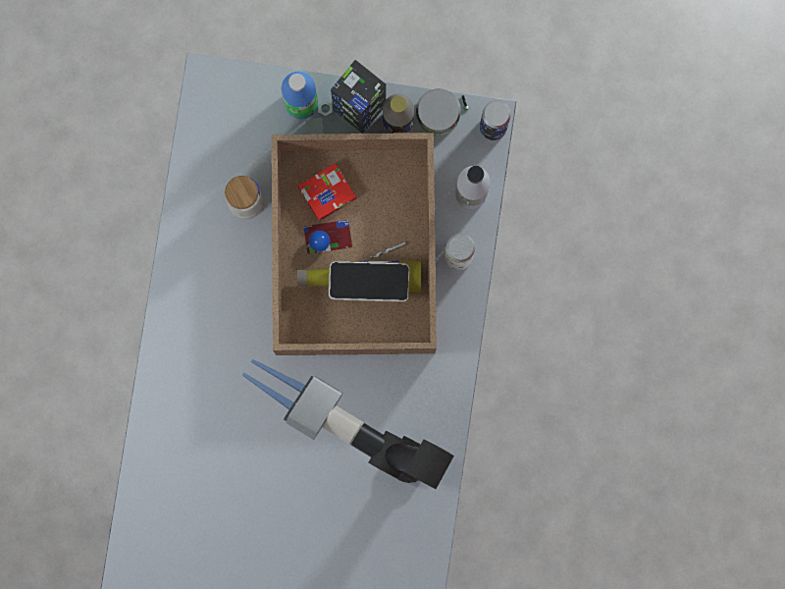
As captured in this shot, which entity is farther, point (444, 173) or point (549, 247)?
point (549, 247)

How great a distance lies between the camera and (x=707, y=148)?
203.55 inches

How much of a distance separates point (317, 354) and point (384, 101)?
1.615 ft

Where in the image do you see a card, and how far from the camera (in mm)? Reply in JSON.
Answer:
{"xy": [335, 235], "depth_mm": 4239}

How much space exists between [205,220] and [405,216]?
38.0 cm

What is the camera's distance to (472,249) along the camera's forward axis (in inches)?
161.62

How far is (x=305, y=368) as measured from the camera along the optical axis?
4216mm

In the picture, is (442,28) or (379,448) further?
(442,28)

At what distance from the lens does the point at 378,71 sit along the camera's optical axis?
5.189 metres

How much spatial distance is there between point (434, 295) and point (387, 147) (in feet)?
1.042

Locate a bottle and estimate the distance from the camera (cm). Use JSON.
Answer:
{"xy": [397, 114], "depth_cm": 412.2}

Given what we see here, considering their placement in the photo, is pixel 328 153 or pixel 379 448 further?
pixel 328 153

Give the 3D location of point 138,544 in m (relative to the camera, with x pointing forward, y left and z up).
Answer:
(4.180, 0.474, -0.466)

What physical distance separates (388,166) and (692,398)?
1199mm

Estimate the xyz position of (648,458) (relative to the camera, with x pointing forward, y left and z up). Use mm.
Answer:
(5093, -581, -374)

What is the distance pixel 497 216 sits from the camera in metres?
4.247

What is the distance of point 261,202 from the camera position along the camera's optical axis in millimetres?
4198

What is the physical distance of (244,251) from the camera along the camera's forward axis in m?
4.240

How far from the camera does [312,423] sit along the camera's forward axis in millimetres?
3890
